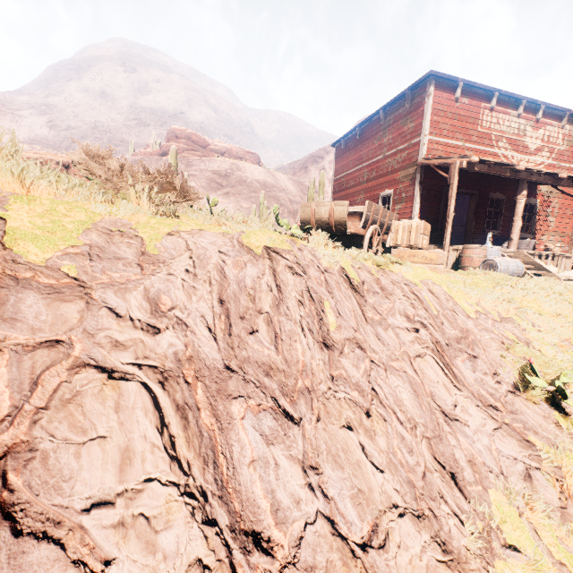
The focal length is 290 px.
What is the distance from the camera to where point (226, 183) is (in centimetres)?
3856

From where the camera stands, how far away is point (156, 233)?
244 centimetres

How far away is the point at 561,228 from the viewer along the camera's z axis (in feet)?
44.6

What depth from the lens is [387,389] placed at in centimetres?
258

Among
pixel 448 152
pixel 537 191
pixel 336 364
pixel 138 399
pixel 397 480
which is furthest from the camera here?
pixel 537 191

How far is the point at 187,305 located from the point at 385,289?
289 cm

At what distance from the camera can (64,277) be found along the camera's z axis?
5.45 feet

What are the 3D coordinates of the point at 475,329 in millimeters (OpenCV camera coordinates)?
(2763, 620, 4180)

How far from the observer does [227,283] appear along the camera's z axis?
7.52ft

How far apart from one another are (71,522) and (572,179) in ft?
50.3

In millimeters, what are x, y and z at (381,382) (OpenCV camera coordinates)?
(870, 878, 2613)

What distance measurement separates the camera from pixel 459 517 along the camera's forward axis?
207 cm

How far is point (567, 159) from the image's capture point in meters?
13.0

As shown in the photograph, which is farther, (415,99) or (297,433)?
(415,99)

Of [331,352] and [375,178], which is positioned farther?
[375,178]

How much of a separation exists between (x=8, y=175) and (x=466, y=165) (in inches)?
428

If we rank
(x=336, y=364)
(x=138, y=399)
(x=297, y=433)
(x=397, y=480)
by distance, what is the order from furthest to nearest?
(x=336, y=364) → (x=397, y=480) → (x=297, y=433) → (x=138, y=399)

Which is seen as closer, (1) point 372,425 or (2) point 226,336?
(2) point 226,336

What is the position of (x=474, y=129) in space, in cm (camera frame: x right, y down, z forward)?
(750, -626, 1141)

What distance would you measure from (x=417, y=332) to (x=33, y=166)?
4.31m

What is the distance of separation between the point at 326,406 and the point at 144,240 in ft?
6.35

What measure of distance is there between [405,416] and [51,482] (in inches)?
93.6

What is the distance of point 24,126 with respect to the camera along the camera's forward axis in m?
64.4
